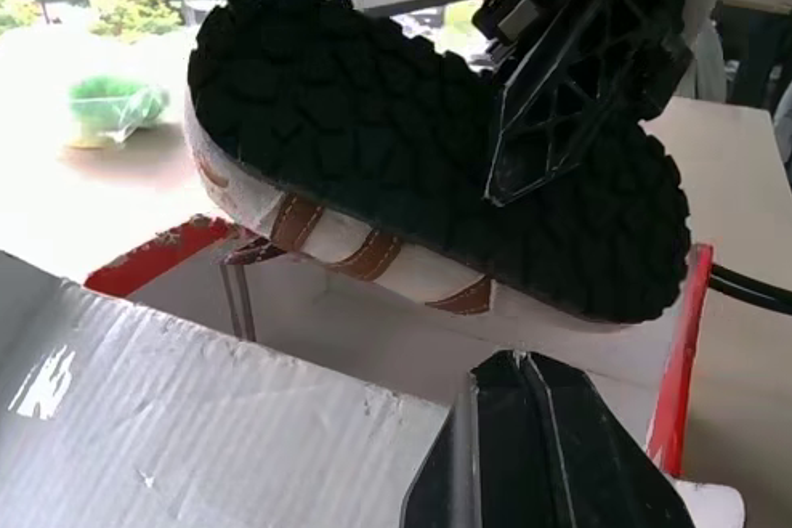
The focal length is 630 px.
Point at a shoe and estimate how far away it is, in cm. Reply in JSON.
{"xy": [340, 109], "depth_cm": 15.2}
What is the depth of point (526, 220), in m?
0.163
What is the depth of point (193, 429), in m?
0.151
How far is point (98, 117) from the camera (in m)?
0.480
